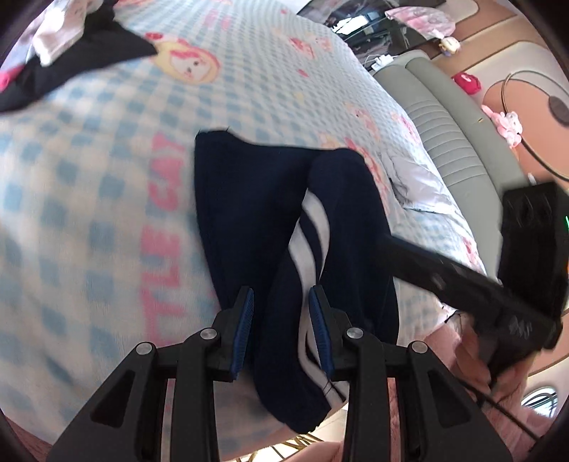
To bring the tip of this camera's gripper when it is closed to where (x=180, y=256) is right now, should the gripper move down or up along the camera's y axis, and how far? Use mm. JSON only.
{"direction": "up", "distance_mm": 23}

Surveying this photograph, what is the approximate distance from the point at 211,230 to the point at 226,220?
1.2 centimetres

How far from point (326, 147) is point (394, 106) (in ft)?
2.410

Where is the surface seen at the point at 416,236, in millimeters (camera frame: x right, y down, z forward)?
(283, 0, 393)

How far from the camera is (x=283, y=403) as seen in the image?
107 mm

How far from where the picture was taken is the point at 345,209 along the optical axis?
0.531 ft

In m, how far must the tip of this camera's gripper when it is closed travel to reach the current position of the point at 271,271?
0.016

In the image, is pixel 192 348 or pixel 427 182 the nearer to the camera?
pixel 192 348

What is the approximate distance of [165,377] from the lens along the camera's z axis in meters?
0.062

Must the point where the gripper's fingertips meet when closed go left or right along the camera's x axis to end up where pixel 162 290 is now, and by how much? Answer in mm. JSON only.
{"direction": "left", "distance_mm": 62}

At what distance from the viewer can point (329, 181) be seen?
16.2 cm

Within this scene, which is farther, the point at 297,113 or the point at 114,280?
the point at 297,113

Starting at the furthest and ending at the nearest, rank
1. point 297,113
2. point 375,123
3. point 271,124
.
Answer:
1. point 375,123
2. point 297,113
3. point 271,124

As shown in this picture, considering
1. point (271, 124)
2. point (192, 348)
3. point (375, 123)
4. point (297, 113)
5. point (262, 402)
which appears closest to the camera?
point (192, 348)

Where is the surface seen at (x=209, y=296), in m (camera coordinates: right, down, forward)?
(-0.040, 0.035, 0.120)

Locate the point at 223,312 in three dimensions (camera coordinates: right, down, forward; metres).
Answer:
(-0.025, 0.034, 0.092)

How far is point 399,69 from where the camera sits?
100.6 centimetres

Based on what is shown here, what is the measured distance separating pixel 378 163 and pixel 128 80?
1.591ft

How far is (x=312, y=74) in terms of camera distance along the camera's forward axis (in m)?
0.463

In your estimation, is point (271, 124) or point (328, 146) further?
point (328, 146)

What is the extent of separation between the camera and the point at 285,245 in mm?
150

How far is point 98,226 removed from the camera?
0.283 ft

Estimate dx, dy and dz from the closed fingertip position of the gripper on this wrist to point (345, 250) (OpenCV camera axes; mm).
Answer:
(46, -25, 18)

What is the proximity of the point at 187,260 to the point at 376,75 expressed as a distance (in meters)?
1.701

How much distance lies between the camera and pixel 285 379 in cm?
11.0

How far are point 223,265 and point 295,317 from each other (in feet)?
0.170

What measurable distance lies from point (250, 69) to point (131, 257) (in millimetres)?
328
